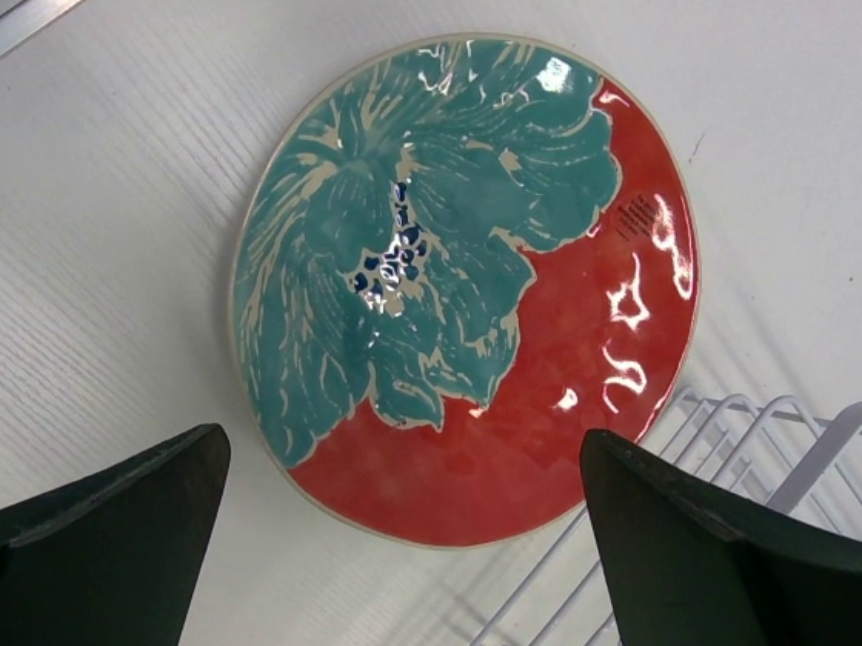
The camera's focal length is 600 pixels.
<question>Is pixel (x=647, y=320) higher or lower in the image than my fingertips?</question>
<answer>higher</answer>
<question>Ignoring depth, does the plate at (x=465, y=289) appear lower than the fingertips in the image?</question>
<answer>no</answer>
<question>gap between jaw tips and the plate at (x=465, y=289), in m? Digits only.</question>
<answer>0.124</answer>
